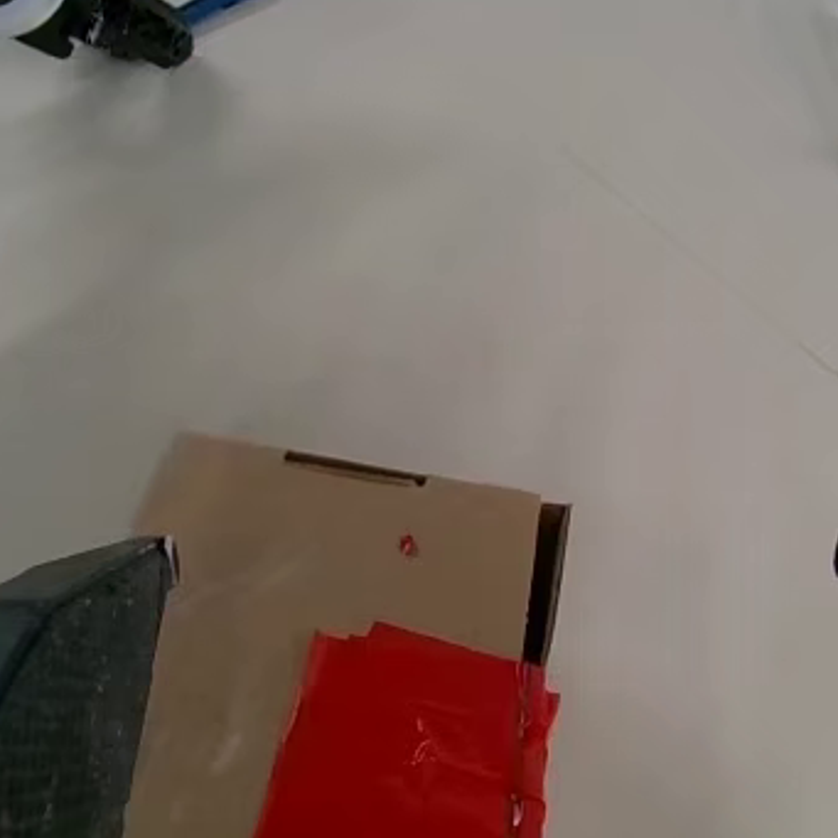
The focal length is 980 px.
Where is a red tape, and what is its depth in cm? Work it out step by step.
Location: (409, 755)
Edges: (285, 731), (544, 772)
Size in pixels = √((544 − 285)² + (772 − 731)²) = 262 px
Physical size ≈ 5.0 cm
Distance = focal length × physical size ÷ size in pixels = 980 × 5.0 ÷ 262 = 18.7 cm
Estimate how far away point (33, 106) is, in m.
0.451
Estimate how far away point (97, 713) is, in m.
0.082
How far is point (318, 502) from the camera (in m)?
0.227
